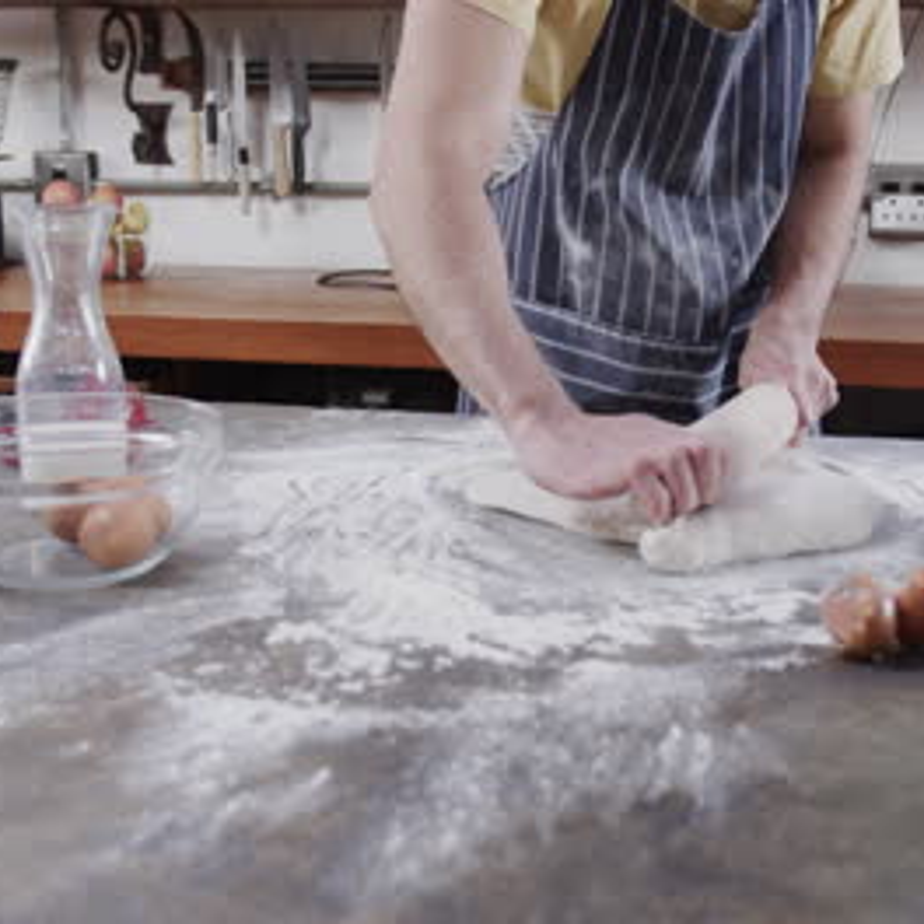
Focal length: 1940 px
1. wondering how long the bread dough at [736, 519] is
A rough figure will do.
around 0.3 m
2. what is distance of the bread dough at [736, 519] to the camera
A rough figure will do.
1.4 m, roughly.
